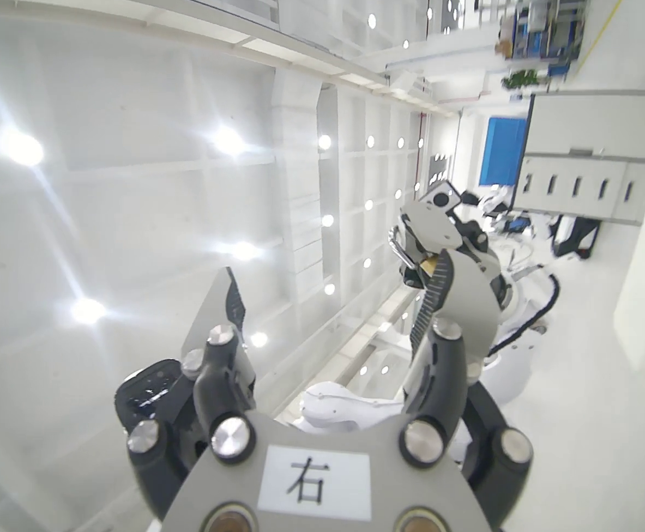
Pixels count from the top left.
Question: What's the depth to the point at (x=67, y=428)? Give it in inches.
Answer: 92.4 in.

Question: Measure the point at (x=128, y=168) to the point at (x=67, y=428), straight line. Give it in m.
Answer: 2.680 m.

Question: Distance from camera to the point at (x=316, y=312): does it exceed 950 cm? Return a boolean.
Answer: False

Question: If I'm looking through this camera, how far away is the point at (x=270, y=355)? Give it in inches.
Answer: 168.8 in.

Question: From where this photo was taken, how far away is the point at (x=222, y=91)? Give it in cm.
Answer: 289.9 cm.

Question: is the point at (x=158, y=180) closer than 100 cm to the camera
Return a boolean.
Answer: False

